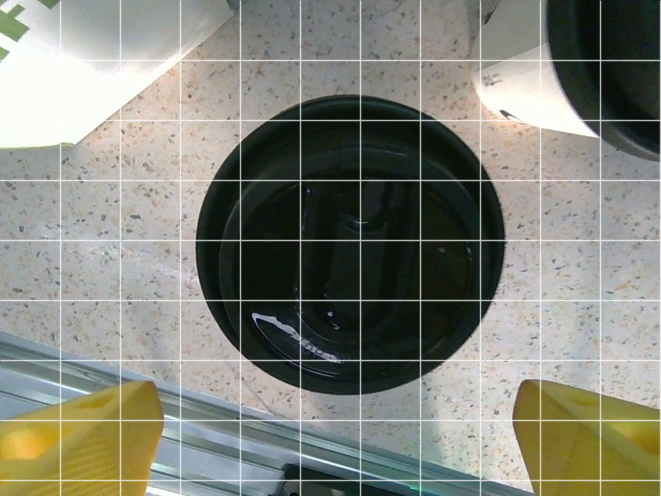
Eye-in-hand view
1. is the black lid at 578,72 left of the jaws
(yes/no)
no
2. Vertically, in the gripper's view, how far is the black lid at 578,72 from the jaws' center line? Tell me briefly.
Target offset 6.8 centimeters up.
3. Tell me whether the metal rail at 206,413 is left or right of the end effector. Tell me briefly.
Left, I think.
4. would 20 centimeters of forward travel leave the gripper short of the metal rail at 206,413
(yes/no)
no
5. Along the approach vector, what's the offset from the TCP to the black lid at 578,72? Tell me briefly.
4.6 centimeters forward.
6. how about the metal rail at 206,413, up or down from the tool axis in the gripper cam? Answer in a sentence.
Move the hand down.
